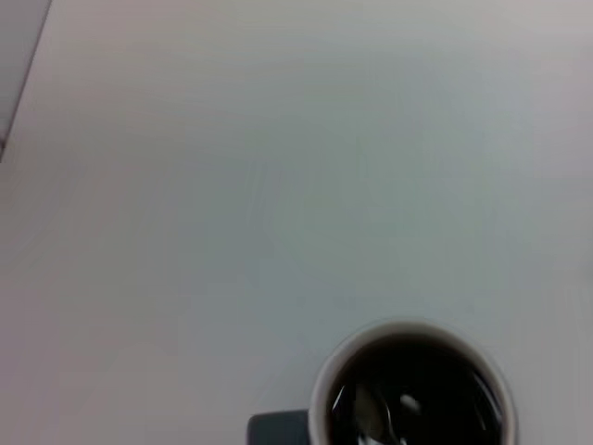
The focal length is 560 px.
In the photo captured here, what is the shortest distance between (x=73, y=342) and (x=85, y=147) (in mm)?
150

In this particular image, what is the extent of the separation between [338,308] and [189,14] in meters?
0.28

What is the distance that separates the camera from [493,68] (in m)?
0.38

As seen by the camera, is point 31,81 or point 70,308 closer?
point 70,308

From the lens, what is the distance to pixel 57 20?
49.5 centimetres

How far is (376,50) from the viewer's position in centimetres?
40.6

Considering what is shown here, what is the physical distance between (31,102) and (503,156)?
1.197 feet

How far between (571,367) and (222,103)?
0.28m

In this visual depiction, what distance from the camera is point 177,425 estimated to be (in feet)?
1.09

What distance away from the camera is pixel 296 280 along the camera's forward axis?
13.84 inches

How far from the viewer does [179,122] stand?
422mm

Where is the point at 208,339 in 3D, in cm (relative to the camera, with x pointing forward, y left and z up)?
(35.0, 5.1, -7.1)

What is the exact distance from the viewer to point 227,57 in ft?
1.43

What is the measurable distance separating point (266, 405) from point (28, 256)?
20.6cm

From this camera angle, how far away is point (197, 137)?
0.41 metres

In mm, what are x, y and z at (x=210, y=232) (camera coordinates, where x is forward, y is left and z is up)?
(379, 54, -5)

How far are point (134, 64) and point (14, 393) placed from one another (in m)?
0.26

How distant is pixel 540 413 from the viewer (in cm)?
29.2

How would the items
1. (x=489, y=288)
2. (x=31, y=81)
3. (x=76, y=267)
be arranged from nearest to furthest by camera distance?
(x=489, y=288)
(x=76, y=267)
(x=31, y=81)

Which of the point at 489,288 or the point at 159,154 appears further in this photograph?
the point at 159,154

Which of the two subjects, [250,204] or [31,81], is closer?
[250,204]

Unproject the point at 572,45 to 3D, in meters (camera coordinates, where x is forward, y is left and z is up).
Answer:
(0.371, -0.183, 0.117)

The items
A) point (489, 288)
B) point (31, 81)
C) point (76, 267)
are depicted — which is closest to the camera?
point (489, 288)
